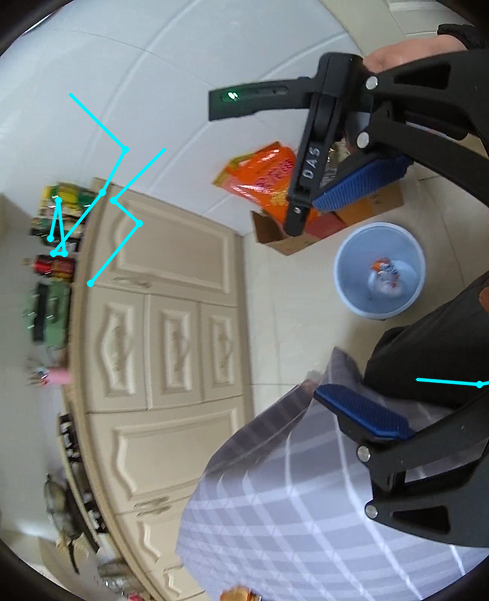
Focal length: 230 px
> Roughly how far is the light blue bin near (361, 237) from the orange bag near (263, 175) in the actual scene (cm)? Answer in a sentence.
It's about 40.2cm.
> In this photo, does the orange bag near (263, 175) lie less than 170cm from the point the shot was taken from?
Yes
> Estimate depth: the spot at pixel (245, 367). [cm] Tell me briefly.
Maybe 104.6cm.
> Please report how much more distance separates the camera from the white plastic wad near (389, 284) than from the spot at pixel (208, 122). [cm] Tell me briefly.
10.6cm.
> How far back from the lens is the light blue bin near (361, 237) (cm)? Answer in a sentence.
The light blue bin near (361, 237) sits about 57.5cm away.
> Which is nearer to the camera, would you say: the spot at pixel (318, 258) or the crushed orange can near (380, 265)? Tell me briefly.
Should be the crushed orange can near (380, 265).
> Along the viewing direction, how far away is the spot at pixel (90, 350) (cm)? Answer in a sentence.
I'd estimate 57.2cm.
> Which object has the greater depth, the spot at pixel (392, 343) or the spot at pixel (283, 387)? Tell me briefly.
the spot at pixel (283, 387)
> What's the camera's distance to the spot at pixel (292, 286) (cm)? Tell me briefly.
Looks like 99.8cm.
